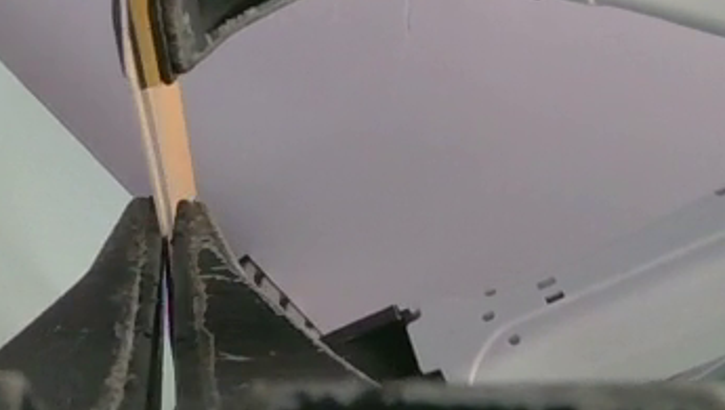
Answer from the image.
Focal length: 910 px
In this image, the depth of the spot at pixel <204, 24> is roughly 6.5 in.
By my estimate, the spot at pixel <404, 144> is 28.9 in from the camera.
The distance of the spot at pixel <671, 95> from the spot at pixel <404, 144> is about 7.7 in.
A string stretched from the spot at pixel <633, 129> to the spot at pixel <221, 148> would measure 12.4 in.
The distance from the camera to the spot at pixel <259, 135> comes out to 28.8 in.
